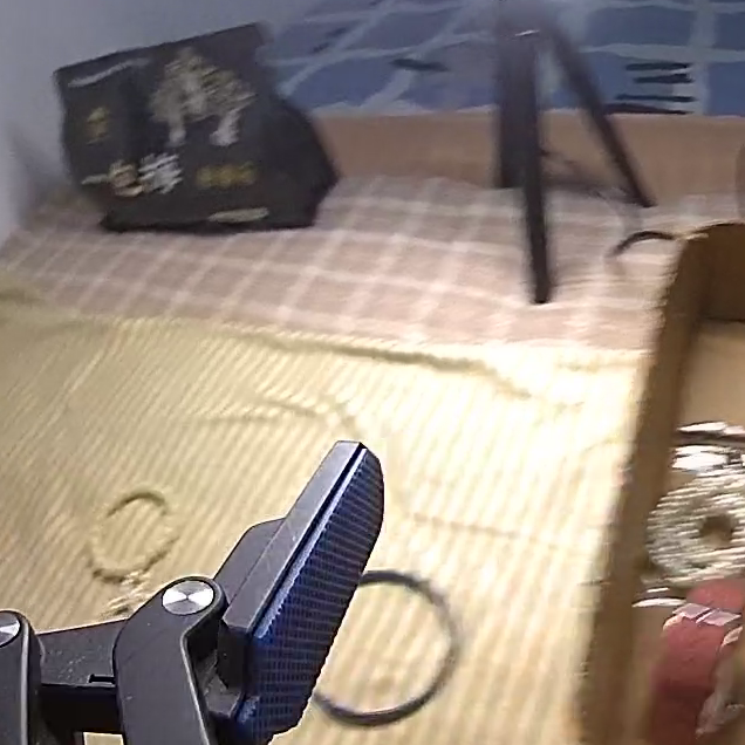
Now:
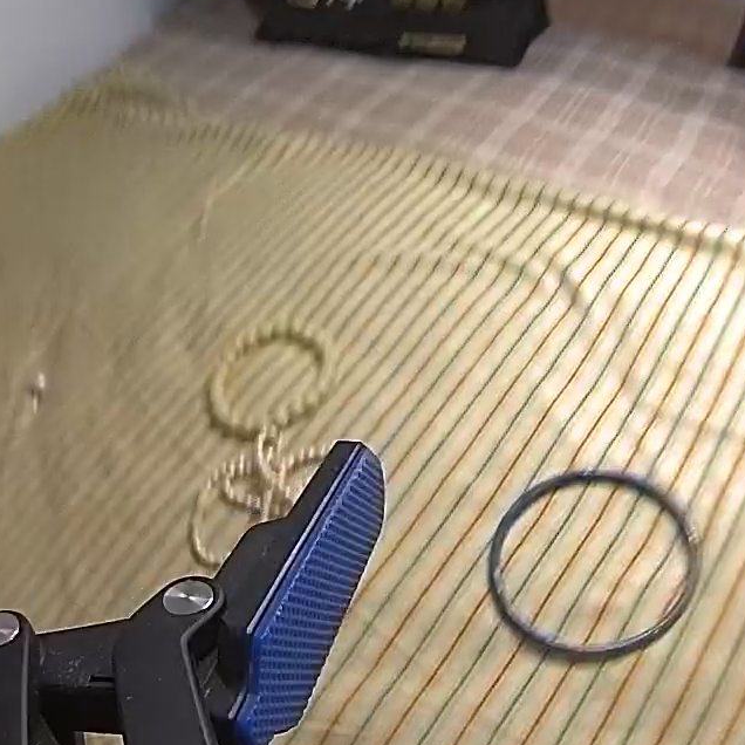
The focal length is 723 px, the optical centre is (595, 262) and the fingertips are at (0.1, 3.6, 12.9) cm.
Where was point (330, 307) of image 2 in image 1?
[171, 466]
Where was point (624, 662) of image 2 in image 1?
[405, 722]
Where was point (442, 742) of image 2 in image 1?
out of view
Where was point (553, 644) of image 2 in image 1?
[350, 713]
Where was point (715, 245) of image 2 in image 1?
[464, 364]
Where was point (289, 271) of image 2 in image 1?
[139, 439]
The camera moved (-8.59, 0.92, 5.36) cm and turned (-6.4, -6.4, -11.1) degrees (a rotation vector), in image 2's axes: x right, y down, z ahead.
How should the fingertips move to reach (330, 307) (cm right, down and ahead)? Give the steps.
Match in image 1: (171, 466)
Lens distortion: too large to triangulate
Estimated depth ≈ 31.3 cm
Right of the camera ≈ -12.1 cm
Down from the camera ≈ 2.1 cm
From the fingertips = (right, down, depth) - fingertips = (-12.1, 2.1, 31.3) - (0.1, 3.6, 12.9) = (-12.2, -1.5, 18.4) cm
Would the fingertips close on that exact spot? no
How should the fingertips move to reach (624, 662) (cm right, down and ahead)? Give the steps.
Match in image 1: (405, 722)
Lens distortion: too large to triangulate
Estimated depth ≈ 20.4 cm
Right of the camera ≈ 0.9 cm
Down from the camera ≈ 12.7 cm
From the fingertips = (right, down, depth) - fingertips = (0.9, 12.7, 20.4) - (0.1, 3.6, 12.9) = (0.8, 9.1, 7.5) cm
Would the fingertips close on that exact spot? no
